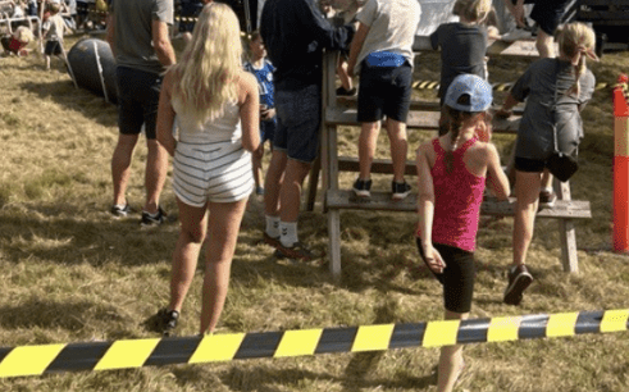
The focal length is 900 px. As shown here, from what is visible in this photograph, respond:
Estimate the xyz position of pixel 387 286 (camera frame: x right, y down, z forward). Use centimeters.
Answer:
(48, 60, 617)

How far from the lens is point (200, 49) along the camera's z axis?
13.9 ft

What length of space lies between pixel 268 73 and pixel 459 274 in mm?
3572

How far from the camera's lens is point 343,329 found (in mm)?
3058

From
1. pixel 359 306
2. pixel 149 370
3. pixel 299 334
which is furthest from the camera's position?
pixel 359 306

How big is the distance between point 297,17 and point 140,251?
1.97 m

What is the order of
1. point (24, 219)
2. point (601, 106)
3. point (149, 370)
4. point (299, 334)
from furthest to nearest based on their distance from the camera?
point (601, 106)
point (24, 219)
point (149, 370)
point (299, 334)

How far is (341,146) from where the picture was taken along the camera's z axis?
10681 mm

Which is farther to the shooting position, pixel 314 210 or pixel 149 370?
pixel 314 210

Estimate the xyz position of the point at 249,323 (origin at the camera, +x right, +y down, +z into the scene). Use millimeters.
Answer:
(-386, 740, 5289)

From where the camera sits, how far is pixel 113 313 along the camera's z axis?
5.20m

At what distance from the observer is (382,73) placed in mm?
6054

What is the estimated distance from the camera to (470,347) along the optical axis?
5.19m

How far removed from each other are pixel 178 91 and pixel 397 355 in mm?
1930

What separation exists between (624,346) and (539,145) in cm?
136

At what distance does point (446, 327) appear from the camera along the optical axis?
3.28m

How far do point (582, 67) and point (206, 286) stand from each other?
3017 mm

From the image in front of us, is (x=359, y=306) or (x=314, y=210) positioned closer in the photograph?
(x=359, y=306)

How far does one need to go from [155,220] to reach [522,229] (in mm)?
2698

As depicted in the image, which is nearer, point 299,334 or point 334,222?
point 299,334

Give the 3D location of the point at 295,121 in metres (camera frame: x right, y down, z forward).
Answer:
(-0.13, -0.51, 6.12)

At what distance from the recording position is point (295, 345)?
302 centimetres

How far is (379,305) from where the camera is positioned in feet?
19.0
